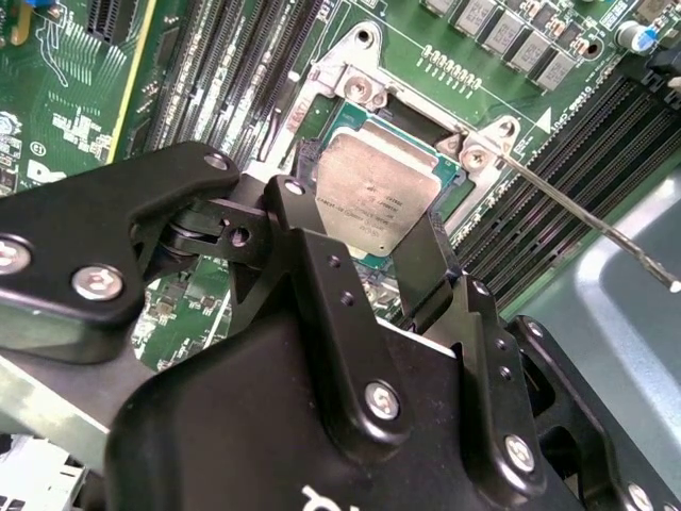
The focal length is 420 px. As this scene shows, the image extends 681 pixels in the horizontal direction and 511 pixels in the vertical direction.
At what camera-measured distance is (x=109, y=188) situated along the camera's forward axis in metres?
0.079

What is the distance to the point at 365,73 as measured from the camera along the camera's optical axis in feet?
0.422

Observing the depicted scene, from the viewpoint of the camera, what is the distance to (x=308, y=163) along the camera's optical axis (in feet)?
0.440

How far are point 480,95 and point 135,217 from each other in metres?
0.110

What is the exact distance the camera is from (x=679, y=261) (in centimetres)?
14.1

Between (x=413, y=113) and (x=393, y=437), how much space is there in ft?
0.349

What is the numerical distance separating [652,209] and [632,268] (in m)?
0.024

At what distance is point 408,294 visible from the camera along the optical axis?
14.5 cm

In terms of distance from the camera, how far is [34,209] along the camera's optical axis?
0.066 m

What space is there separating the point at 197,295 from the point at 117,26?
0.108 m

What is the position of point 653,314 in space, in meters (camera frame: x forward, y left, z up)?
(0.140, -0.106, -0.020)

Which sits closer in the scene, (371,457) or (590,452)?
(371,457)

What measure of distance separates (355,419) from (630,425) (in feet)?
0.380

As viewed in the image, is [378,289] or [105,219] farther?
[378,289]

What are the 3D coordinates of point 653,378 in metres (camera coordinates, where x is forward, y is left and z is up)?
(0.130, -0.099, -0.039)

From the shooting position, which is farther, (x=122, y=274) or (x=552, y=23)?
(x=552, y=23)

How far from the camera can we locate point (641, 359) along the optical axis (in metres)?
0.136

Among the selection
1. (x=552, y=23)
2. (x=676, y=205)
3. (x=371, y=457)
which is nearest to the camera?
(x=371, y=457)

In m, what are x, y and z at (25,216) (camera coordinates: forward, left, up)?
(0.064, 0.048, 0.006)

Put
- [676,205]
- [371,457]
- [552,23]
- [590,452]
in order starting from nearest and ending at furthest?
1. [371,457]
2. [590,452]
3. [552,23]
4. [676,205]

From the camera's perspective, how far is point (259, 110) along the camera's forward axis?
13.7cm

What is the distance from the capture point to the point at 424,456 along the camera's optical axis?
0.226 feet

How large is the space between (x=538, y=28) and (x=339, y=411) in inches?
4.83
